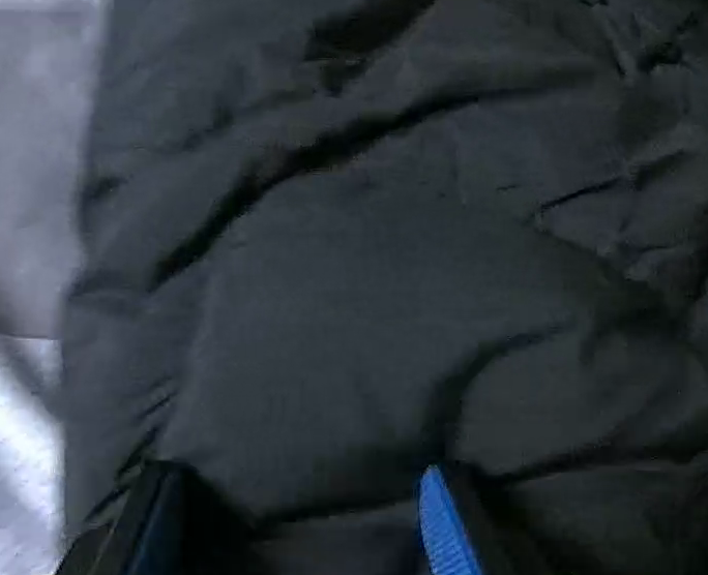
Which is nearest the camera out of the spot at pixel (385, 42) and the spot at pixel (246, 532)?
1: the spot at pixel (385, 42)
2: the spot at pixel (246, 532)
2

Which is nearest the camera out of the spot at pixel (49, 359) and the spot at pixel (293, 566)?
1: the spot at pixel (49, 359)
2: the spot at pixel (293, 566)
2

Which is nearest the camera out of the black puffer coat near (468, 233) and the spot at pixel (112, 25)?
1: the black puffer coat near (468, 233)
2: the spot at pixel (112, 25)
1

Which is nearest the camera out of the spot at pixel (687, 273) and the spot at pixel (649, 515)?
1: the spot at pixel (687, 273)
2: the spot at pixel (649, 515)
2

